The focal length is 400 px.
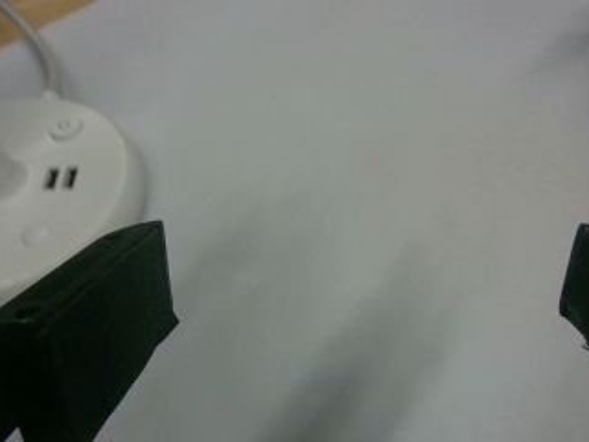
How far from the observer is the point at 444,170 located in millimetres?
237

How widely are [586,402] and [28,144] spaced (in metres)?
0.294

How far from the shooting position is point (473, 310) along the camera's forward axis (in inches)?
7.56

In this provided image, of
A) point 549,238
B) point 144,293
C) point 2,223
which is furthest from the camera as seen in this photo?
point 549,238

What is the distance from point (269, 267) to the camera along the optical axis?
207 millimetres

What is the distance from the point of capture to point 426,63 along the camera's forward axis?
290 mm

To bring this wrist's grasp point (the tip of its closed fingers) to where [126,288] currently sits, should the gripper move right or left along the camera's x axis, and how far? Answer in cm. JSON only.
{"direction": "left", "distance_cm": 5.0}

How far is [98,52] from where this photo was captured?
0.297 m

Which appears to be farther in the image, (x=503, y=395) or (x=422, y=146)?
(x=422, y=146)

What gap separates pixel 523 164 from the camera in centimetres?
23.9

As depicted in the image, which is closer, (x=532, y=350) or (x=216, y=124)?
(x=532, y=350)

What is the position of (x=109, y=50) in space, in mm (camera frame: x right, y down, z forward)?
(-132, -123, 298)

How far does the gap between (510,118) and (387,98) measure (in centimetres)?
8.5

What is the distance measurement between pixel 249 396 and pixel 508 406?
115 millimetres

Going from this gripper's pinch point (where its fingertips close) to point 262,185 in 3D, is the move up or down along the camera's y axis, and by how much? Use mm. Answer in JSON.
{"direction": "up", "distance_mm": 28}

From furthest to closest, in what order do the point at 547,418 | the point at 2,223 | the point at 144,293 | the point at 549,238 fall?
1. the point at 549,238
2. the point at 2,223
3. the point at 547,418
4. the point at 144,293

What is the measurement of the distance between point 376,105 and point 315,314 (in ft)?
0.492

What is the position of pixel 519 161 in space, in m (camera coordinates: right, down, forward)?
(0.142, -0.038, 0.240)

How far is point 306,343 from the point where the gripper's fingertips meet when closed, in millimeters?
90

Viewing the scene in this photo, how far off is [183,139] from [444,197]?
162mm

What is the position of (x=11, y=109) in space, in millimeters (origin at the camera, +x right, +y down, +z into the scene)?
(-150, -59, 225)

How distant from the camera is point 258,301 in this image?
19.8 centimetres

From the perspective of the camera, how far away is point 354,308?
19.4cm

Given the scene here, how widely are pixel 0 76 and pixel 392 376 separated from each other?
1.019ft

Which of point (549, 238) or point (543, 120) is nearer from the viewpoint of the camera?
point (549, 238)

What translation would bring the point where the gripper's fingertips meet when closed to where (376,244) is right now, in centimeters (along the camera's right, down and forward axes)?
(2.5, 0.5, 10.0)

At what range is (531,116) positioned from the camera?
26.0 cm
